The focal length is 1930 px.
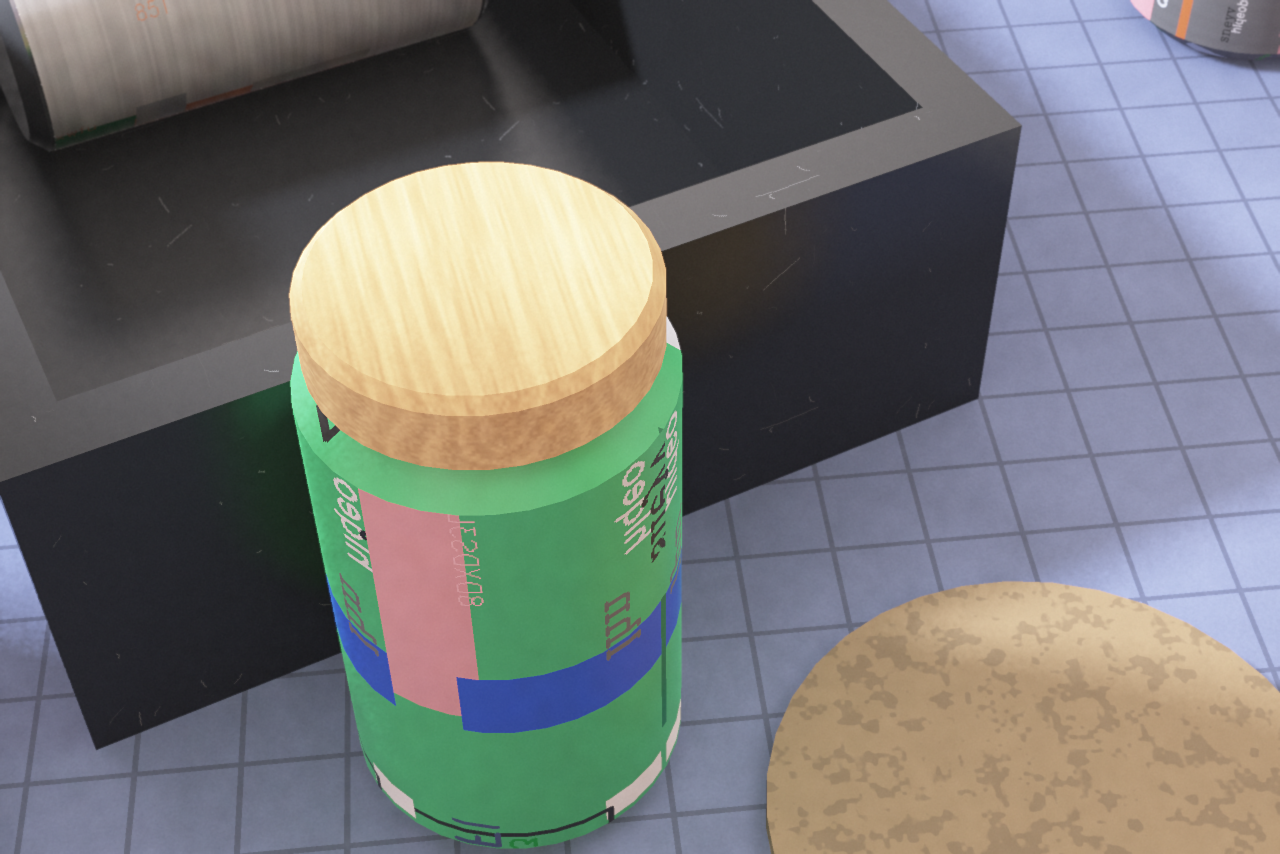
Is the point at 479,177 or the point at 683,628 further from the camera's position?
the point at 683,628

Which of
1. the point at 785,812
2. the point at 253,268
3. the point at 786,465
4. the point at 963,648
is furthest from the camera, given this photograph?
the point at 253,268

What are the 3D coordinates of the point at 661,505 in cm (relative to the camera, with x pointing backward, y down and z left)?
(-30.2, 1.2, -0.3)

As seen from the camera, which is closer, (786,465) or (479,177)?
(479,177)

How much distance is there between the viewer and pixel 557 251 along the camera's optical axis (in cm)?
28.9

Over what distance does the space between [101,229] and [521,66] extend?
0.12 meters

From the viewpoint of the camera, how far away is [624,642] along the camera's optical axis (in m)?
0.31

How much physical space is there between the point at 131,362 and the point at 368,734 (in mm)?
134

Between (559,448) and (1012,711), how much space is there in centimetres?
13.0

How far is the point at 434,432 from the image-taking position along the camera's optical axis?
271mm

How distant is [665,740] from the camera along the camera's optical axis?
13.72 inches

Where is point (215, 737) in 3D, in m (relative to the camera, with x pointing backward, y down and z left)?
(-0.368, 0.059, 0.081)

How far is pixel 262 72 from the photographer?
1.577 ft

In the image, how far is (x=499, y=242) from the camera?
0.952ft

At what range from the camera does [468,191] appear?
0.980 ft

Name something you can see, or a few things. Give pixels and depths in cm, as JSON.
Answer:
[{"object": "jar", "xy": [497, 494], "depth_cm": 27.9}]

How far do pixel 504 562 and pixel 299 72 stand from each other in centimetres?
24.1

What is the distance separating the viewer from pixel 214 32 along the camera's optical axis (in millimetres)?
463
